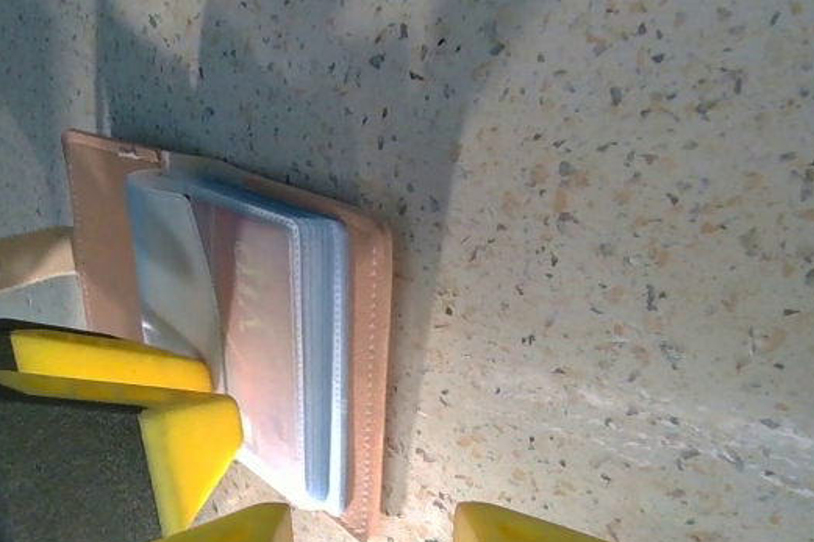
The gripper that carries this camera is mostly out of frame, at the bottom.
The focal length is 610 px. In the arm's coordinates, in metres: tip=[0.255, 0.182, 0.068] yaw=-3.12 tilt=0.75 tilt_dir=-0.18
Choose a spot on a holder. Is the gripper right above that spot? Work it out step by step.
Holder: at (330, 347)
Spot straight below the gripper: (553, 397)
Offset right in the image ≈ -0.059 m
Offset up in the image ≈ 0.000 m
Image right, in the arm's axes = (cos(yaw), sin(yaw)) = (cos(-3.12), sin(-3.12)) = (-1.000, -0.022)
Image up, in the arm's axes = (-sin(yaw), cos(yaw)) = (0.022, -1.000)
Move = offset right * image right + offset up * image up = -0.059 * (-1.000, -0.022) + 0.000 * (0.022, -1.000) = (0.059, 0.001) m
Goal = tip + move = (0.255, 0.182) + (0.059, 0.001) = (0.314, 0.183) m
Length of the move = sqrt(0.059^2 + 0.001^2) = 0.059 m
Lined up (within 0.02 m)? 0.059 >= 0.02, so no
